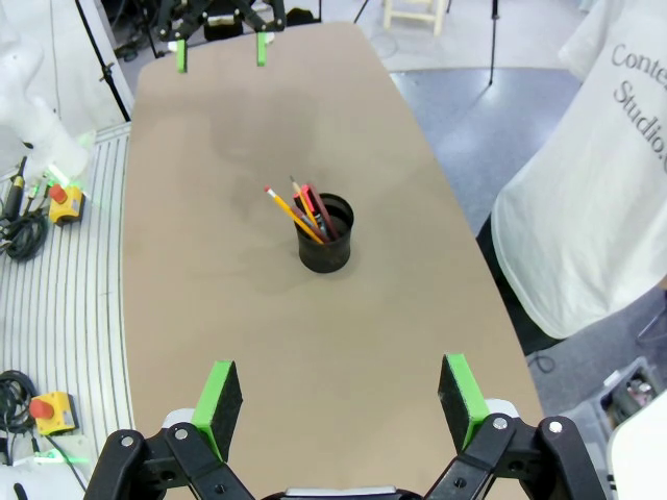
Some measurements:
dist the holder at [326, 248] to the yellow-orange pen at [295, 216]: 61 mm
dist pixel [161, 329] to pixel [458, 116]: 2077 mm
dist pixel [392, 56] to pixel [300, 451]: 2533 mm
